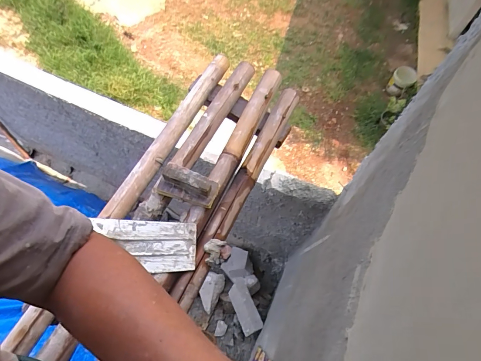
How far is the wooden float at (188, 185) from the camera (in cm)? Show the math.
Edges: (161, 175), (217, 195)
True size: about 11.3 cm
Size in pixels = sqrt((217 - 161)^2 + (195 - 175)^2) = 59 px
Focal length: about 300 px
Distance from the camera = focal length * true size / size in pixels = 300 * 11.3 / 59 = 57.5 cm
